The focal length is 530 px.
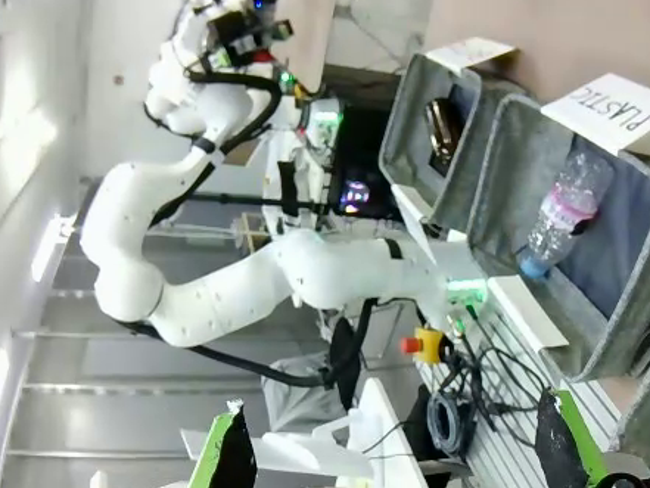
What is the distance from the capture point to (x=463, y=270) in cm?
97.8

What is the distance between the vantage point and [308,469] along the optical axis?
100.3 centimetres

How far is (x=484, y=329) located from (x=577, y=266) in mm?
424

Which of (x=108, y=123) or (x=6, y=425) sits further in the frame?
(x=108, y=123)

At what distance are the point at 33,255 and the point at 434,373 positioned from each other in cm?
357.1

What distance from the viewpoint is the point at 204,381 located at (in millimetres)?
3685

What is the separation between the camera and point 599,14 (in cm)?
55.8

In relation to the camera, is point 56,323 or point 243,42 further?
point 56,323

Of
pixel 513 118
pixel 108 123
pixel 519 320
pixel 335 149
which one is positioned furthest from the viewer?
pixel 108 123

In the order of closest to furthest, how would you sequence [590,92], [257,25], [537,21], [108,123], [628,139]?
[628,139] < [590,92] < [537,21] < [257,25] < [108,123]

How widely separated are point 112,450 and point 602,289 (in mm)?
3189

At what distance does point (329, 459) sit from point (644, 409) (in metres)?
0.764

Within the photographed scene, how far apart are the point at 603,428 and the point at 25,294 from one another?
388.9 centimetres

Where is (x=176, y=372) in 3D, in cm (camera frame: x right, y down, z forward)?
(-107.8, 89.9, 369.6)

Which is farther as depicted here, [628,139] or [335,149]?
[335,149]

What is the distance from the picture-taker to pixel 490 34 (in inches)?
31.46

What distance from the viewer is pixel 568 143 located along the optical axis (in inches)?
23.96

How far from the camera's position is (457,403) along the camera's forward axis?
106.4 cm

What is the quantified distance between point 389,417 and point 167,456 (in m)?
2.409

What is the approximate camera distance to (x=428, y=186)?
36.59 inches

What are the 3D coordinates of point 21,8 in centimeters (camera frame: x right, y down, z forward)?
(-203.3, -159.1, 296.3)

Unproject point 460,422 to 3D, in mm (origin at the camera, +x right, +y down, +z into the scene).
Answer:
(275, 363, 1035)

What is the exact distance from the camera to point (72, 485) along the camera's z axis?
269.9 cm
